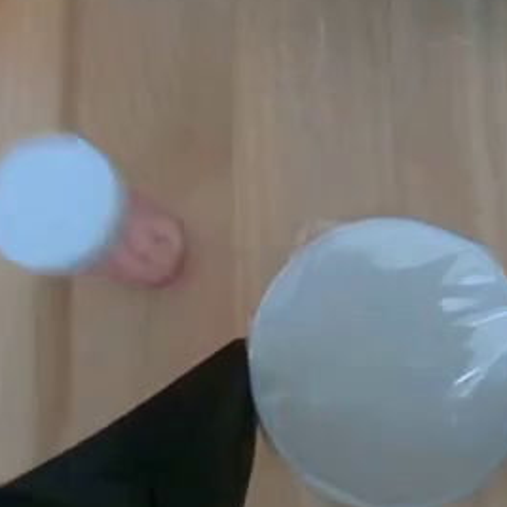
I'm about to grab the white cap at <52, 194>. How wide is it? Round it. Spell it out.
Answer: One inch.
